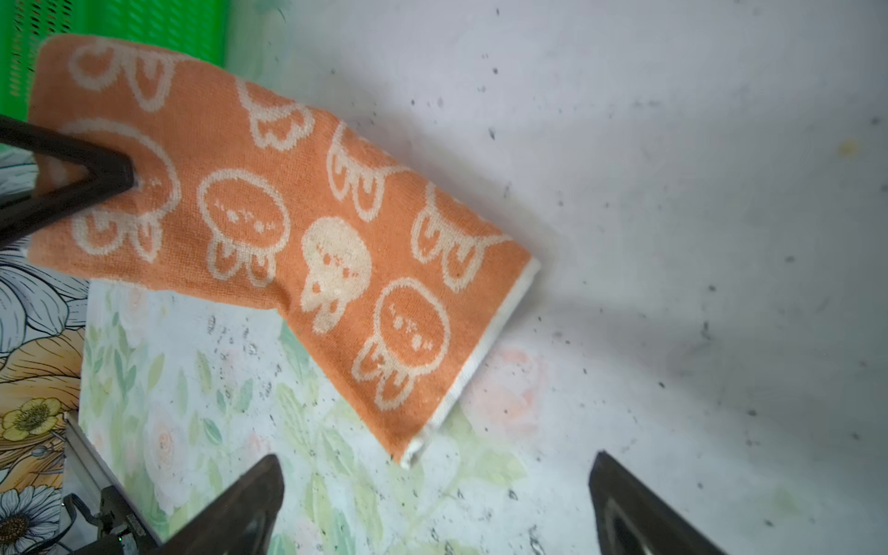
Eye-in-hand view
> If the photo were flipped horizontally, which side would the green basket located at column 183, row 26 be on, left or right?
right
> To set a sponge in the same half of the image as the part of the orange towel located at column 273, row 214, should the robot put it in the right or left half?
left
